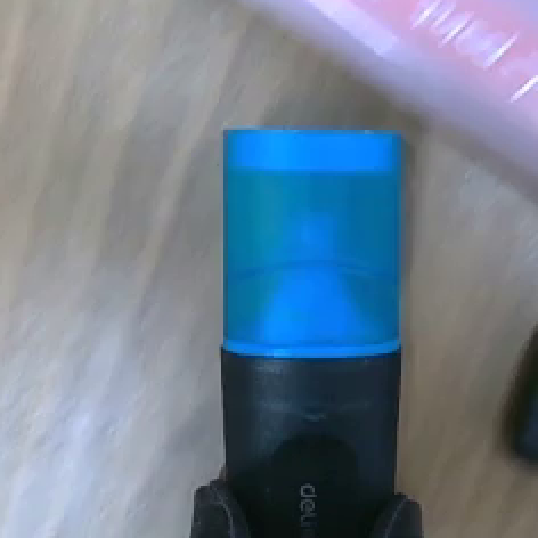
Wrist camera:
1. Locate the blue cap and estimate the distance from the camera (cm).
column 313, row 306, 12.4 centimeters
